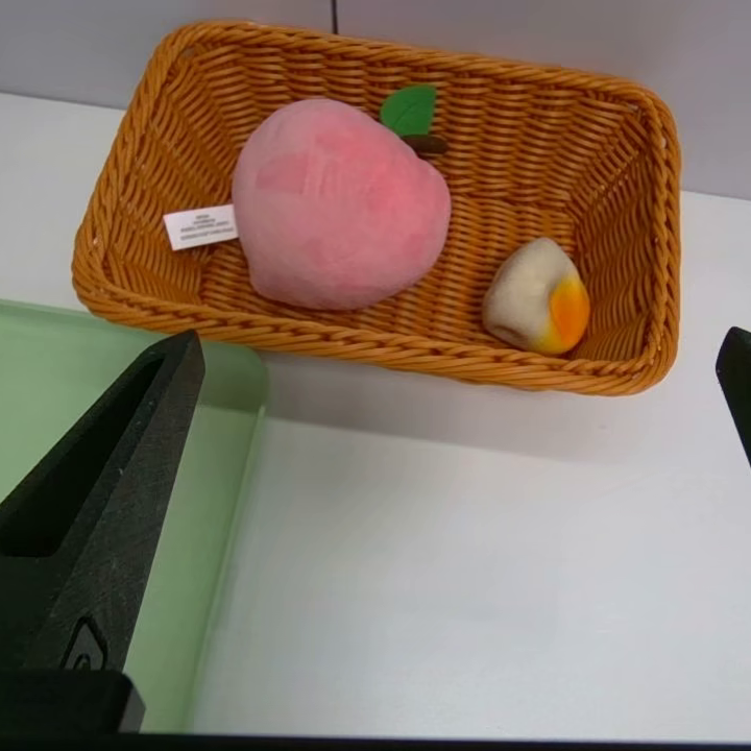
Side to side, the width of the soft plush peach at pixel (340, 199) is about 11.6 cm.
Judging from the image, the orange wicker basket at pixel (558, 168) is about 29.9 cm long.
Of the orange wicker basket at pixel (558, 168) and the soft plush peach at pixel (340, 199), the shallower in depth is the soft plush peach.
